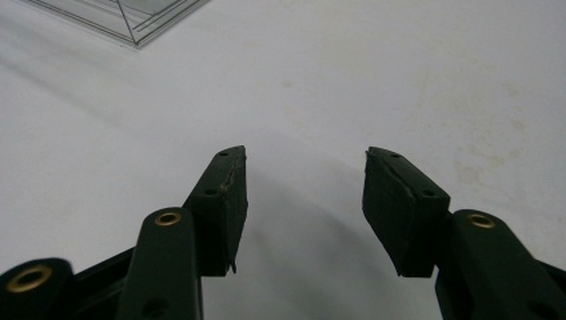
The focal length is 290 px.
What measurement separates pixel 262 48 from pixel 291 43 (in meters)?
0.021

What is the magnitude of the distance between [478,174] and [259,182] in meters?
0.109

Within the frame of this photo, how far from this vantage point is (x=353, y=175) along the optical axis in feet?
0.458

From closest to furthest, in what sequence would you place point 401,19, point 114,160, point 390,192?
point 390,192 < point 114,160 < point 401,19

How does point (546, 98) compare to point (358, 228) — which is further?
point (546, 98)

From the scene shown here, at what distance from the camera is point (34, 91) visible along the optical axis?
0.529ft

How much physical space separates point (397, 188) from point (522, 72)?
183 millimetres

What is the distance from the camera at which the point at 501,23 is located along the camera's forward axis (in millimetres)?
225

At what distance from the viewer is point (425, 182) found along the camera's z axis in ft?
0.254

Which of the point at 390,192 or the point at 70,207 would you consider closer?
the point at 390,192

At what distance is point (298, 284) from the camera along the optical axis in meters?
0.111

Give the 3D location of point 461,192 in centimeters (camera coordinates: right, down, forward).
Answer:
(8.6, 1.5, 13.7)

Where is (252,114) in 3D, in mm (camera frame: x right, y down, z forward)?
(-16, -26, 159)

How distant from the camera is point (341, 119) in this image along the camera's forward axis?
0.524 feet

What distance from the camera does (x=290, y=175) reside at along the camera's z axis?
0.453 ft

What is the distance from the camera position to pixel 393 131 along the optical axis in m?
0.157

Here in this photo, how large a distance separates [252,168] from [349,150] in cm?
5.0
